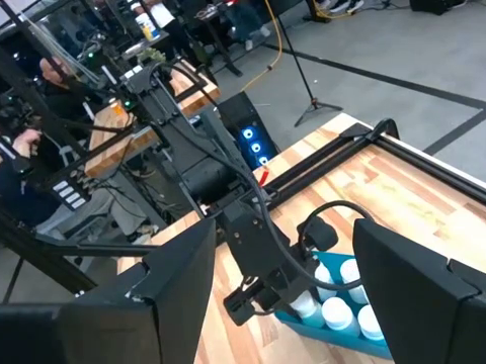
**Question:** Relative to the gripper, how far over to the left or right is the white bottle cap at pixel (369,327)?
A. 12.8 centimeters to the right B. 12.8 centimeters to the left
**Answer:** A. 12.8 centimeters to the right

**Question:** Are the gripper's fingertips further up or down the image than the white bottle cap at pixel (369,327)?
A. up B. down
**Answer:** A. up

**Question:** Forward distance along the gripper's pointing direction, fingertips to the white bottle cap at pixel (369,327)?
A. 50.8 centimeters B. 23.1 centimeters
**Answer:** B. 23.1 centimeters

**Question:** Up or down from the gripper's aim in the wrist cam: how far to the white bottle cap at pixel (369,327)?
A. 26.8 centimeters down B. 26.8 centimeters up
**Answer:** A. 26.8 centimeters down

